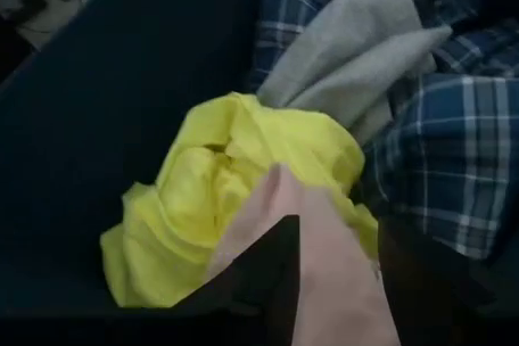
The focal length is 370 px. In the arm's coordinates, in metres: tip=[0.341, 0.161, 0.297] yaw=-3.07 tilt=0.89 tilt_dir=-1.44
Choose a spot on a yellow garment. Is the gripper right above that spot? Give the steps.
Yellow garment: pixel (197, 207)
Going straight down, the gripper lands at: (342, 294)
Error right in the image ≈ -0.093 m
Error up in the image ≈ 0.065 m
Image right, in the arm's axes = (cos(yaw), sin(yaw)) = (cos(-3.07), sin(-3.07)) = (-0.997, -0.072)
Image up, in the arm's axes = (-sin(yaw), cos(yaw)) = (0.072, -0.997)
Move = error right × image right + error up × image up = -0.093 × (-0.997, -0.072) + 0.065 × (0.072, -0.997) = (0.097, -0.058) m
Goal = tip + move = (0.341, 0.161) + (0.097, -0.058) = (0.438, 0.103) m
Distance to move = √(0.097² + (-0.058)²) = 0.113 m
Lined up (within 0.02 m)? 0.113 ≥ 0.02, so no
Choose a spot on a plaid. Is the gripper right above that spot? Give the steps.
Plaid: pixel (464, 156)
Going straight down, the gripper lands at: (342, 294)
Error right in the image ≈ 0.078 m
Error up in the image ≈ 0.081 m
Image right, in the arm's axes = (cos(yaw), sin(yaw)) = (cos(-3.07), sin(-3.07)) = (-0.997, -0.072)
Image up, in the arm's axes = (-sin(yaw), cos(yaw)) = (0.072, -0.997)
Move = error right × image right + error up × image up = 0.078 × (-0.997, -0.072) + 0.081 × (0.072, -0.997) = (-0.072, -0.086) m
Goal = tip + move = (0.341, 0.161) + (-0.072, -0.086) = (0.269, 0.075) m
Distance to move = √((-0.072)² + (-0.086)²) = 0.112 m
Lined up (within 0.02 m)? 0.112 ≥ 0.02, so no
